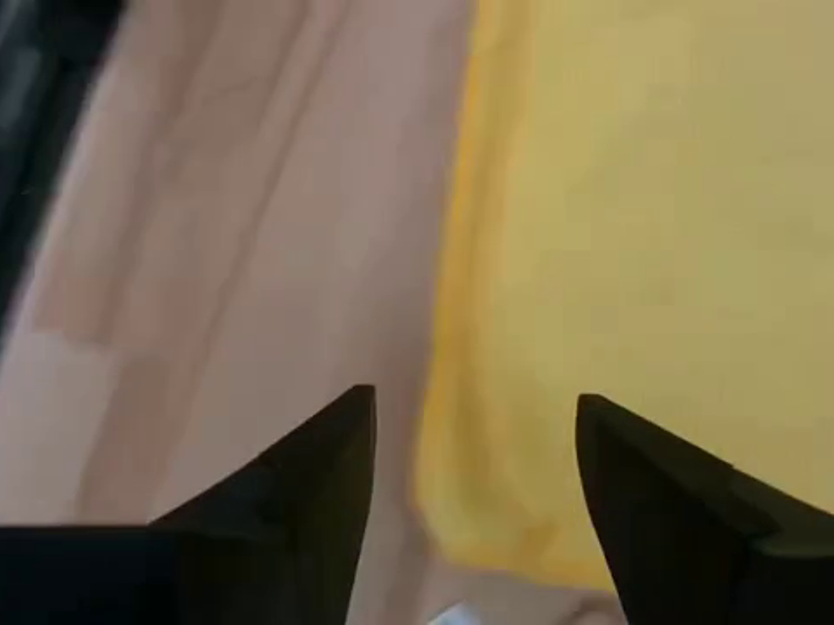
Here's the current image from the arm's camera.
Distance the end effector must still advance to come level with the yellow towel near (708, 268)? ~6.0 centimeters
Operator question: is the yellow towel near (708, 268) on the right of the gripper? yes
